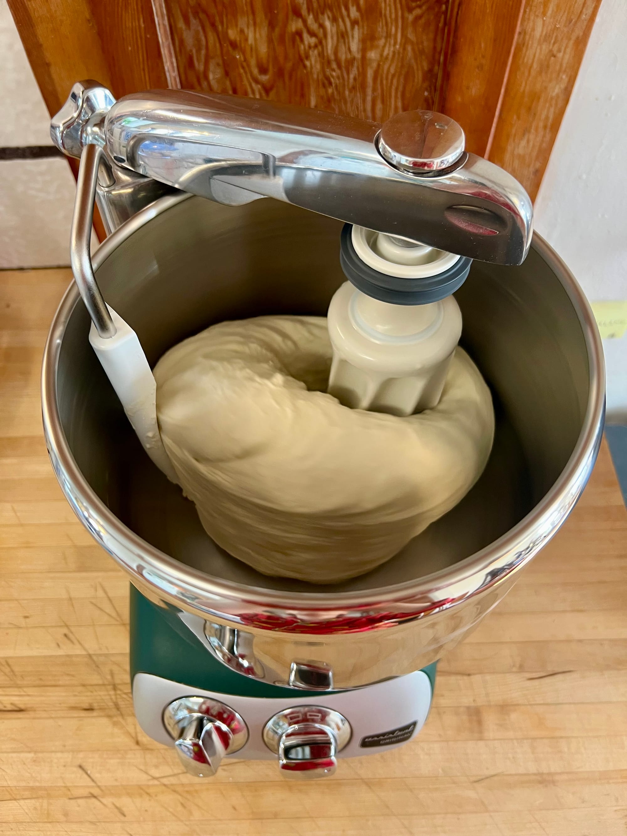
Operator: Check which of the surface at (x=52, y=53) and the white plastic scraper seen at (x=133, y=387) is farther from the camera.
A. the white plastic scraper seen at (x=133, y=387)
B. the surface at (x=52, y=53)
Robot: B
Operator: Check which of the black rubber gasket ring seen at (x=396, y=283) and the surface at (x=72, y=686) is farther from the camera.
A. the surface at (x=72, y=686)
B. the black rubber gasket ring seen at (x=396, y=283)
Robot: A
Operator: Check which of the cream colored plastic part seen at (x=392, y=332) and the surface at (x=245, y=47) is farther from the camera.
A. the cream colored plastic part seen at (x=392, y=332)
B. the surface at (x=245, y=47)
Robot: B
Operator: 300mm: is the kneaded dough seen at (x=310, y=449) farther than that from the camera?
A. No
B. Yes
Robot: B
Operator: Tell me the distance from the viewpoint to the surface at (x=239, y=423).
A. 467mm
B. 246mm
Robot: A
